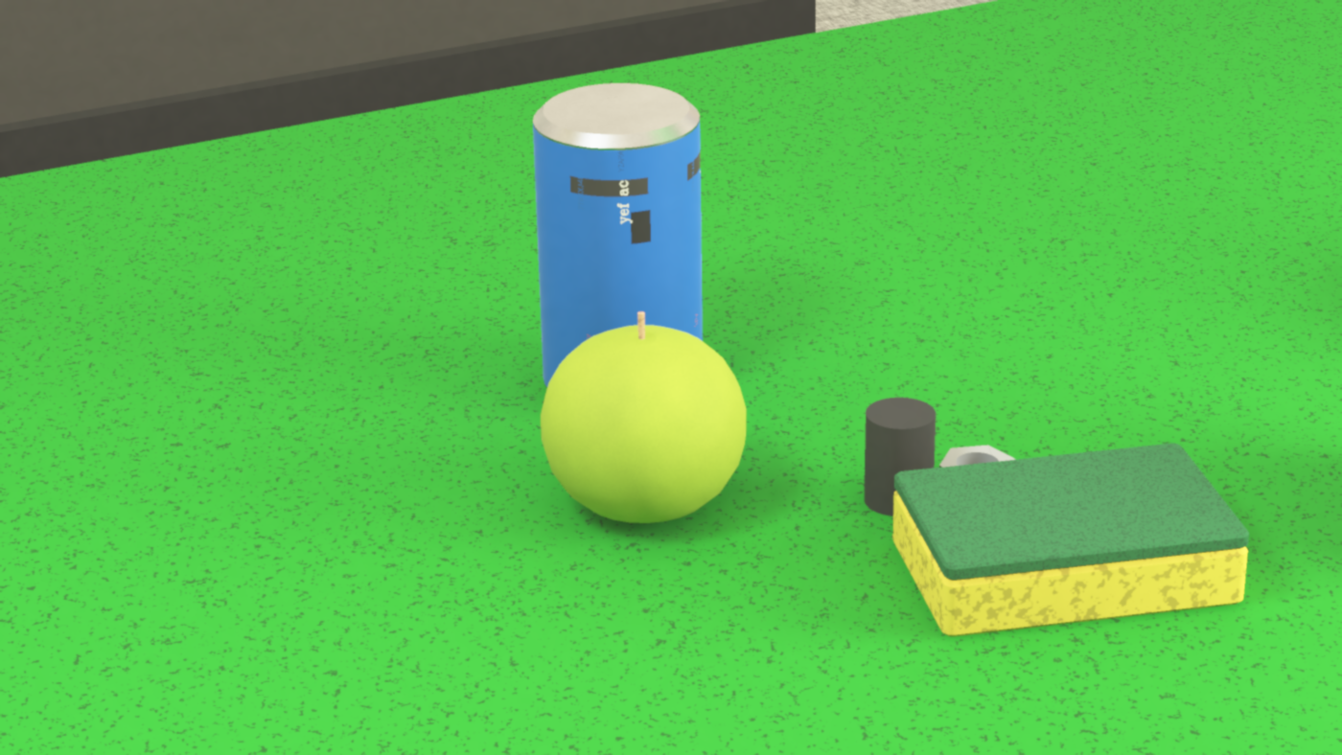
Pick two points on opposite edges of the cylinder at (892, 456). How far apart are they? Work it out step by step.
Physical size ≈ 2.6 cm
Opposite edges: (864, 456), (933, 457)
Size in the image = sqrt((933 - 864)^2 + (457 - 456)^2) = 69 px
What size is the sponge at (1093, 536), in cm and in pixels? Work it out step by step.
Physical size ≈ 11.9 cm
Opposite edges: (902, 556), (1238, 521)
Size in the image = sqrt((1238 - 902)^2 + (556 - 521)^2) = 338 px
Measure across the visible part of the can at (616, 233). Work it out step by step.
Physical size ≈ 6.4 cm
Opposite edges: (538, 237), (700, 230)
Size in the image = sqrt((700 - 538)^2 + (237 - 230)^2) = 162 px
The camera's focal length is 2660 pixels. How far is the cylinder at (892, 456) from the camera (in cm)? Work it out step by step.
Depth = focal length * physical size / size in the image = 2660 * 2.6 / 69 = 100.2 cm
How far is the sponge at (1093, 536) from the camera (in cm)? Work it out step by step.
Depth = focal length * physical size / size in the image = 2660 * 11.9 / 338 = 93.7 cm
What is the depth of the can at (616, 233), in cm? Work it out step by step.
Depth = focal length * physical size / size in the image = 2660 * 6.4 / 162 = 105.1 cm
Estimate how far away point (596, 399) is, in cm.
96.2
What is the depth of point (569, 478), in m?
0.98
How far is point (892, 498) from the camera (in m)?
1.00
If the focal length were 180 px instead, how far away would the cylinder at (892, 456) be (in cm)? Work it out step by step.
Depth = focal length * physical size / size in the image = 180 * 2.6 / 69 = 6.8 cm
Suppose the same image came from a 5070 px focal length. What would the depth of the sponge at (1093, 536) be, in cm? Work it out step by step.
Depth = focal length * physical size / size in the image = 5070 * 11.9 / 338 = 178.5 cm
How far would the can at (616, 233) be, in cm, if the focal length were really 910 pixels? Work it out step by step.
Depth = focal length * physical size / size in the image = 910 * 6.4 / 162 = 36.0 cm
